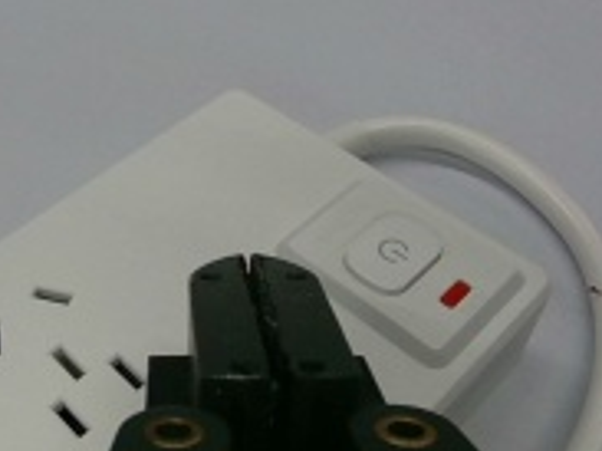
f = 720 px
Prompt: What is the Euclidean distance between the surface at (x=557, y=60) and the surface at (x=554, y=44)? Tell me briefly.
Response: Just about 0.8 centimeters.

Prompt: For this photo, is the surface at (x=287, y=314) or the surface at (x=47, y=120) closer to the camera? Tell me briefly.
Response: The surface at (x=287, y=314) is closest.

Prompt: In three-dimensional space, how far apart are the surface at (x=222, y=51) and the surface at (x=156, y=238)? Tell me briefly.
Response: Just about 10.0 centimeters.

Prompt: What's the distance to the surface at (x=37, y=281) from the camera position? Tell me briefly.
Response: I'd say 13.2 centimeters.

Prompt: Find the real distance, not the image one, between the surface at (x=37, y=281) and the surface at (x=287, y=314). Tell me briefly.
Response: It's about 6.5 centimeters.

Prompt: From where this photo was taken, how far away is the surface at (x=554, y=44)? Tell me briefly.
Response: Maybe 22.9 centimeters.

Prompt: At what distance from the camera does the surface at (x=222, y=51) appear? Tell me briefly.
Response: Maybe 22.2 centimeters.

